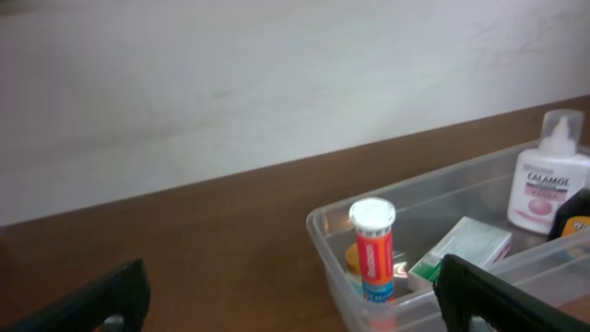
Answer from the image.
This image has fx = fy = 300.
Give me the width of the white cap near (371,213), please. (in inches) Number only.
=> 1.3
